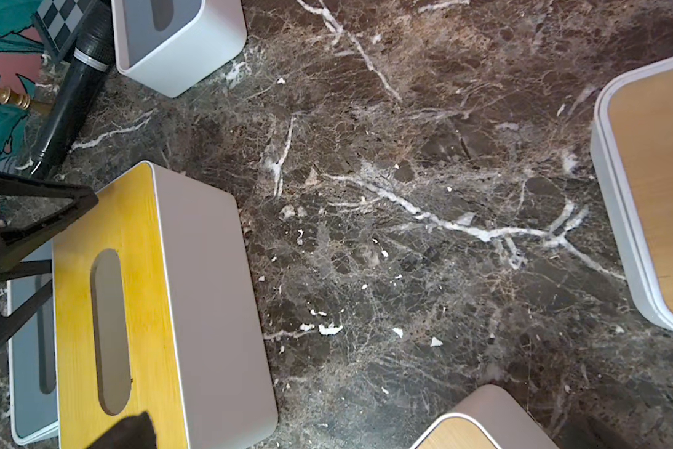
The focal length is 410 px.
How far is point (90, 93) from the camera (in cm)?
52.1
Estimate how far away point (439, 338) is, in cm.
28.9
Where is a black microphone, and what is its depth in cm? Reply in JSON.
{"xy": [91, 64], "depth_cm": 50.2}
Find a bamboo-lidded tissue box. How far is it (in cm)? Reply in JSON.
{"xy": [160, 349], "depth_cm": 27.2}
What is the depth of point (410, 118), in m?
0.330
